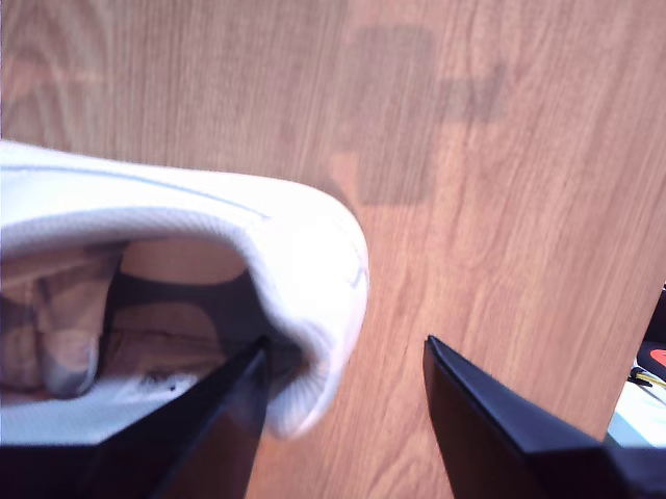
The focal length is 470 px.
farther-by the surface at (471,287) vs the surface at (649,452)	15.7 cm.
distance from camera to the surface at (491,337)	21.9 cm.
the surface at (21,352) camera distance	16.6 cm.
